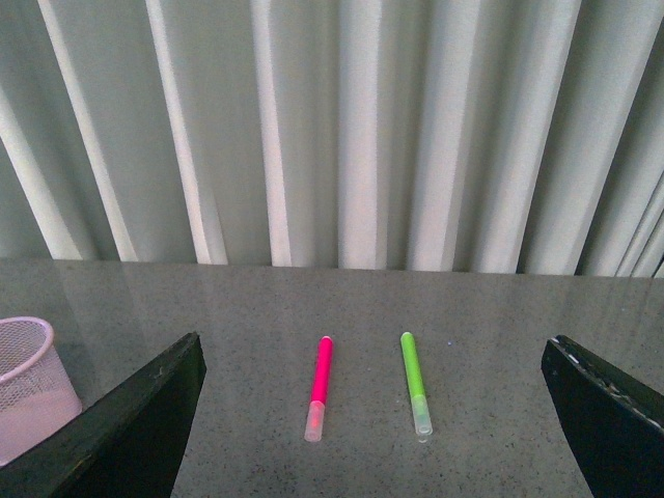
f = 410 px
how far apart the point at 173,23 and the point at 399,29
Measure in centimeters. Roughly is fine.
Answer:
28cm
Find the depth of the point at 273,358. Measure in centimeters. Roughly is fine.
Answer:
48cm
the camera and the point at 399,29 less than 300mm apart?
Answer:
no
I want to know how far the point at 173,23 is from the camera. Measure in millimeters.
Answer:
494mm
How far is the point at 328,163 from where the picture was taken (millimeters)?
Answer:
622mm
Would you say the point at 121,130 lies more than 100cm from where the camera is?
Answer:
no
